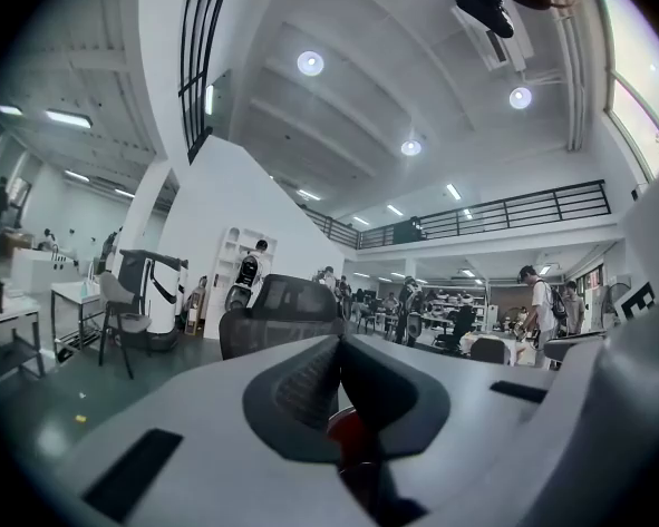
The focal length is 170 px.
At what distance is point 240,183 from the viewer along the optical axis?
322.1 cm

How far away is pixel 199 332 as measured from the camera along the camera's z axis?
95.53 inches

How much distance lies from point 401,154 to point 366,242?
3.961m

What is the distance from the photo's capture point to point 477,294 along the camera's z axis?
3810mm

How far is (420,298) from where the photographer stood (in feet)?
9.738

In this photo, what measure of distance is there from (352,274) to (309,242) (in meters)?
4.073

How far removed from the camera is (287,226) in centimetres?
375.8

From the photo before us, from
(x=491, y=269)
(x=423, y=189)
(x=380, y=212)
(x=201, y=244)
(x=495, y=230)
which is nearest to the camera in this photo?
(x=201, y=244)

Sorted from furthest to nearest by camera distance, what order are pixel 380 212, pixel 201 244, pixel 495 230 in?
pixel 380 212 → pixel 495 230 → pixel 201 244

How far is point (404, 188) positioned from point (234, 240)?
21.853 ft

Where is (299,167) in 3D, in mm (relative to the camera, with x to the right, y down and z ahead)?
(-1451, -4474, 7172)

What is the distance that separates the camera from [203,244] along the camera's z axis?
2785 millimetres

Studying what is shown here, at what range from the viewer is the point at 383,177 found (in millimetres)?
6899

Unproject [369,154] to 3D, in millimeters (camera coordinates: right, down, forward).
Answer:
(1620, -4470, 6002)

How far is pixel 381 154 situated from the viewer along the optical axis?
587.7 centimetres

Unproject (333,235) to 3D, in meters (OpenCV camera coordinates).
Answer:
(0.175, -1.127, 6.746)

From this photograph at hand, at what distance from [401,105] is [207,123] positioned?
21.802 feet

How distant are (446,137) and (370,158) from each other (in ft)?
10.126

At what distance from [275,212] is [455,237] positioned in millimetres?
4610

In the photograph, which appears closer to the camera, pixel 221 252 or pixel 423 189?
pixel 221 252

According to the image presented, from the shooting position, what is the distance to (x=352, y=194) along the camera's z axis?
8.304 meters

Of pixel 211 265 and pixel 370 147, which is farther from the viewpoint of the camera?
pixel 370 147

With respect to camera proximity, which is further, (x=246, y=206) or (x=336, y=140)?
(x=336, y=140)
